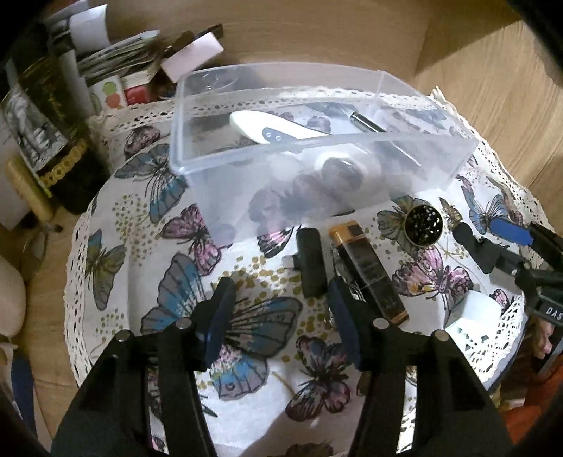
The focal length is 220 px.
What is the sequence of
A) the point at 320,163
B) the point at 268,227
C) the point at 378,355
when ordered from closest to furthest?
1. the point at 378,355
2. the point at 320,163
3. the point at 268,227

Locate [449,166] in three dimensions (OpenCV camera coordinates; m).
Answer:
(0.163, -0.059, 0.159)

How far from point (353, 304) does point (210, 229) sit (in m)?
0.086

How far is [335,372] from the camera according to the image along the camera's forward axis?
10.1 cm

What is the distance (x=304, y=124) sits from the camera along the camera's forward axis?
23.5 cm

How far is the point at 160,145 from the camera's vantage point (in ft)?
0.611

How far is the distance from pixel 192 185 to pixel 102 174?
175 millimetres

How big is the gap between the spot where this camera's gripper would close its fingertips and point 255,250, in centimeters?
2.7

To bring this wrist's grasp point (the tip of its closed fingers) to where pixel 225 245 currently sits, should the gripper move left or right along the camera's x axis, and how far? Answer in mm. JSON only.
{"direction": "left", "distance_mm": 37}

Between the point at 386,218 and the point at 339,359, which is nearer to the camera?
the point at 339,359

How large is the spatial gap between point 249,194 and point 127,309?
0.357 feet

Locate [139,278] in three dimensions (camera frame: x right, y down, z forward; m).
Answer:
(-0.095, 0.034, 0.119)

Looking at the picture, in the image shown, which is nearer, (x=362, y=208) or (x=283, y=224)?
(x=283, y=224)

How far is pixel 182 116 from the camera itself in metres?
0.100

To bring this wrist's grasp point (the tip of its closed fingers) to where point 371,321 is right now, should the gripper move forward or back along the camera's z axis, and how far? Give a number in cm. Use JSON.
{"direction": "back", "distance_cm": 5.8}

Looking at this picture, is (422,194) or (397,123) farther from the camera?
(397,123)

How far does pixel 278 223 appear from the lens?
14.1 cm

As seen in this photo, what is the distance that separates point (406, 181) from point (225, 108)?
21.2 centimetres

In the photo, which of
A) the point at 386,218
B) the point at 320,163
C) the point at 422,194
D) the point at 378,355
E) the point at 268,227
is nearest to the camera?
the point at 378,355

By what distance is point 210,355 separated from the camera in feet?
0.203

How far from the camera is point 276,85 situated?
21.2cm

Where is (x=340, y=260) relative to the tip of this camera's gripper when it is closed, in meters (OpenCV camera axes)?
(0.038, -0.013, 0.005)

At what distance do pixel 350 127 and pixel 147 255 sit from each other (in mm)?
255

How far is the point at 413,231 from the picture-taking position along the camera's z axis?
14.8 centimetres

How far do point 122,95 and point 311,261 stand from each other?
243 millimetres

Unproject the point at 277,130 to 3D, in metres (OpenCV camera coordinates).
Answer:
(-0.004, -0.082, 0.172)

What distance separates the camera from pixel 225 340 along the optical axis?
4.25 inches
